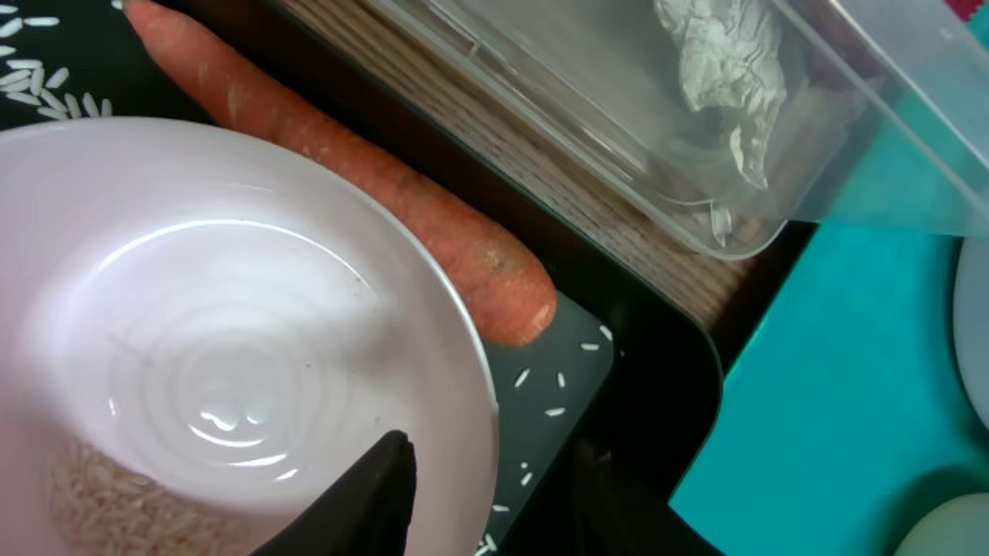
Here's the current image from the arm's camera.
forward gap from the fingertips along the tool axis to the bowl at pixel x=238, y=332: 3.7 cm
the bowl at pixel x=238, y=332 lateral displacement from the jaws: Left 6.4 cm
